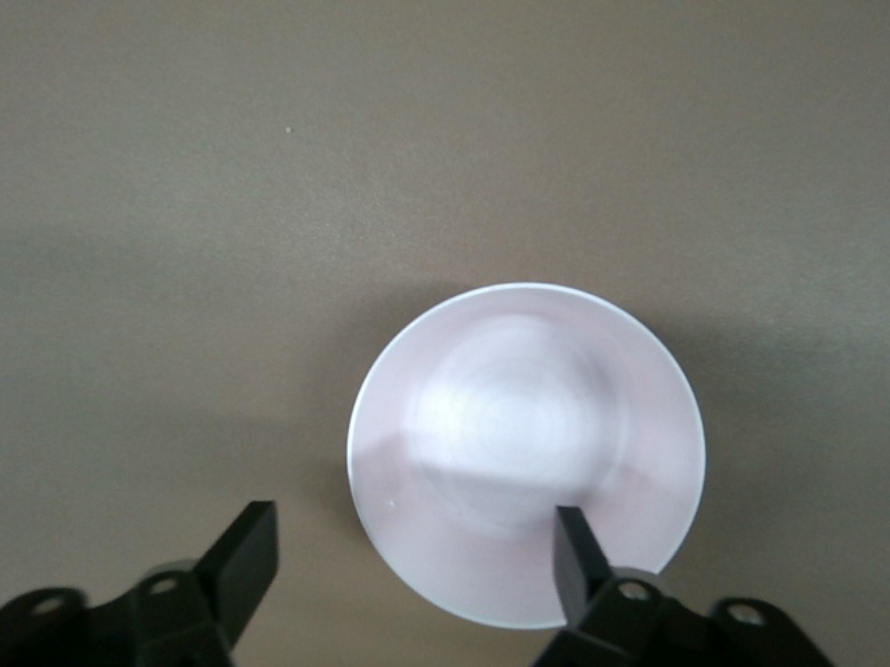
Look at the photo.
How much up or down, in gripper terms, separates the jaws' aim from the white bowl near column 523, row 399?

up 3.3 cm

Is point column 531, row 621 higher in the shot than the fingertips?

no

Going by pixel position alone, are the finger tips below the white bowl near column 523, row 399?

yes

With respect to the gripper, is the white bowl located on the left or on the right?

right

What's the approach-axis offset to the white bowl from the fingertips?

around 5.8 cm

